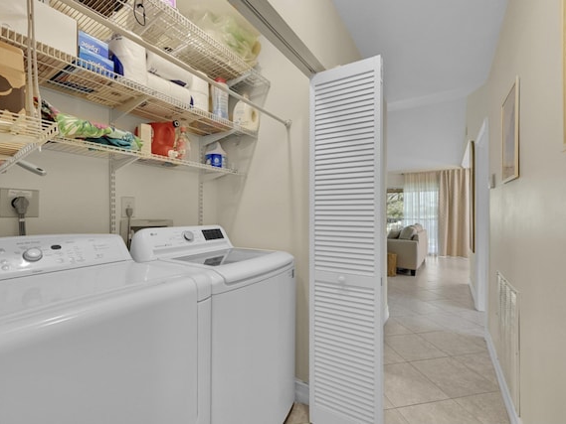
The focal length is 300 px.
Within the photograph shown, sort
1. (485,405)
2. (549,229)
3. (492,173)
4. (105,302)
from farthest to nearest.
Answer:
(492,173), (485,405), (549,229), (105,302)

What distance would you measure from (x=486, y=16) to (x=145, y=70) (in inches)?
93.9

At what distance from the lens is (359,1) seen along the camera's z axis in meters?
1.97

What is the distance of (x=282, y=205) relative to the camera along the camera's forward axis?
6.37ft

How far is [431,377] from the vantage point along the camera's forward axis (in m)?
2.13

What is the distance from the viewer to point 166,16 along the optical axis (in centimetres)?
135

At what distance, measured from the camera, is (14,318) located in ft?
2.06

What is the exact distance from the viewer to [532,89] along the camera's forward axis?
1.43 meters

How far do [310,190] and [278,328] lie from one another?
0.75 meters

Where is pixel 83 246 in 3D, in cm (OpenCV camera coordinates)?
(-82, 14, 118)

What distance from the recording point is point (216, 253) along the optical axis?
172 centimetres

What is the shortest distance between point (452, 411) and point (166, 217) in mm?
2092

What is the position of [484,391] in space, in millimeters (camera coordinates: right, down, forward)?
(1327, 1186, 1977)

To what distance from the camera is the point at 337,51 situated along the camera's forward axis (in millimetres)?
2078

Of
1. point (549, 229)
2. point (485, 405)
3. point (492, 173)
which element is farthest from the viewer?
point (492, 173)

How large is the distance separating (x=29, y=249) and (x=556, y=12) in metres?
2.14

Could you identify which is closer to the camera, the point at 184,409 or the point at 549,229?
the point at 184,409

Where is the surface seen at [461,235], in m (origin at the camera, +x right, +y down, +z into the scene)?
(4.85, 0.65, 8.17)

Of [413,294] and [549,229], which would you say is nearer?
[549,229]

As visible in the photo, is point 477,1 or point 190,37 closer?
point 190,37

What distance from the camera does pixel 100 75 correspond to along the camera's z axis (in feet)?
3.86

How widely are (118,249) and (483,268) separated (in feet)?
12.3

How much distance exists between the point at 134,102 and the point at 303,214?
1110 millimetres
